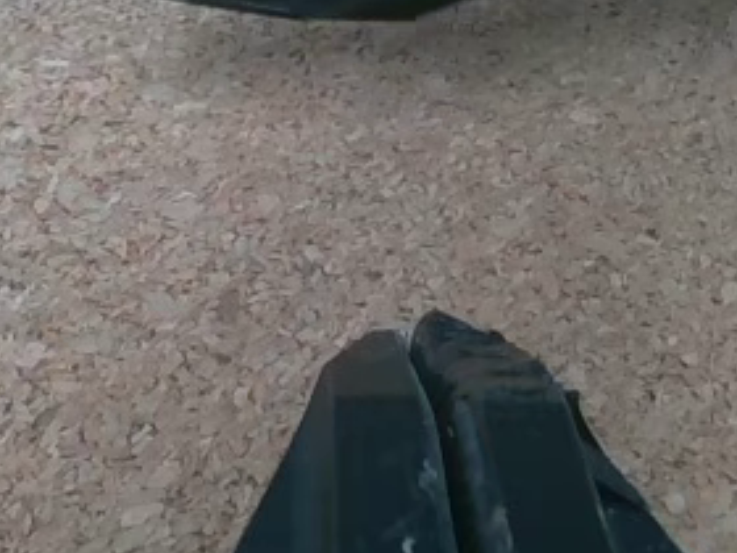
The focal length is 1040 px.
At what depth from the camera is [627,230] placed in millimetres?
120

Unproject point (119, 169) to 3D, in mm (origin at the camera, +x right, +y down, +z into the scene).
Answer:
(-29, -13, 122)

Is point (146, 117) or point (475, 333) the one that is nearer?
point (475, 333)

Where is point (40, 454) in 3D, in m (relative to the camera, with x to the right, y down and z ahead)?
(-0.032, 0.017, 0.099)

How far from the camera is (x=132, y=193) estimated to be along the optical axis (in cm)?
12.0

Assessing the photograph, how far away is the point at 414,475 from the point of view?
2.84 inches

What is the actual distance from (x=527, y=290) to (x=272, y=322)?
2.8 cm

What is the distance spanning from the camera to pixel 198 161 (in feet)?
0.404

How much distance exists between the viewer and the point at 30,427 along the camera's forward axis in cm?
10.0

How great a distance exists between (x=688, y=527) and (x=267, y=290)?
0.159ft

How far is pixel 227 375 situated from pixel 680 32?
0.081 m

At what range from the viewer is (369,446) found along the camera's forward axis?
0.077 metres

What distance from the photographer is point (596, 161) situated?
12.7 cm

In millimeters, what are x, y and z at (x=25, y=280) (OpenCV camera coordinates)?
(-37, 0, 111)

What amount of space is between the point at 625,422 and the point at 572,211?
2.8cm

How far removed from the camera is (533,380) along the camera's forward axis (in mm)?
82

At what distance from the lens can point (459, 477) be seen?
0.238 ft

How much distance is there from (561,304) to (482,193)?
0.057 ft

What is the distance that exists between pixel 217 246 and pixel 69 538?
0.036 metres

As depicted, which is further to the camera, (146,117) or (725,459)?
(146,117)
